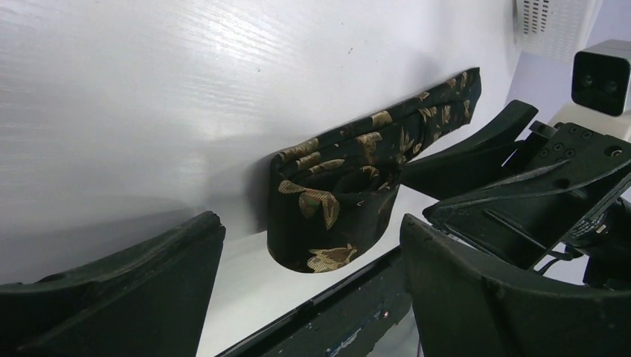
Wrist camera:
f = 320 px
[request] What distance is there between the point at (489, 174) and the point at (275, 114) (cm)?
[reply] 17.7 cm
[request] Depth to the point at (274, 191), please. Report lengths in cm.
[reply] 16.3 cm
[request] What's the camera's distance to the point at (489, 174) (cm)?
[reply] 25.0 cm
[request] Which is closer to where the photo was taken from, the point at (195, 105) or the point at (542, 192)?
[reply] the point at (195, 105)
